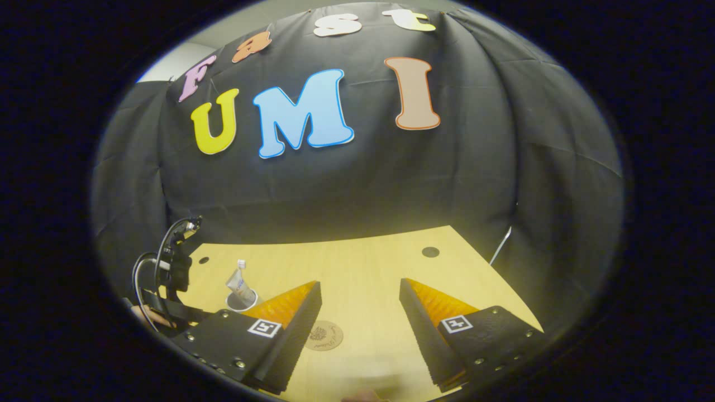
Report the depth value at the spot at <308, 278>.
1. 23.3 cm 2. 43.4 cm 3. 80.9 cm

2

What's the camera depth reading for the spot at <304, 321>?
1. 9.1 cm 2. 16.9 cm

1

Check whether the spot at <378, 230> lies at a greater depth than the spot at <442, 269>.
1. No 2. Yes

2

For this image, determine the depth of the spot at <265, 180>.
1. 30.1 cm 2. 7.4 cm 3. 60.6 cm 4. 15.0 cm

3

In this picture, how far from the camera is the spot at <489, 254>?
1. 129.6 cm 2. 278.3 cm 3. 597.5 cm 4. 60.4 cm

4

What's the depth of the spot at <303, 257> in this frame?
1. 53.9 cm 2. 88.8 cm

1

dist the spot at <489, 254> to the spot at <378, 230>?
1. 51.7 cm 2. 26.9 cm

1

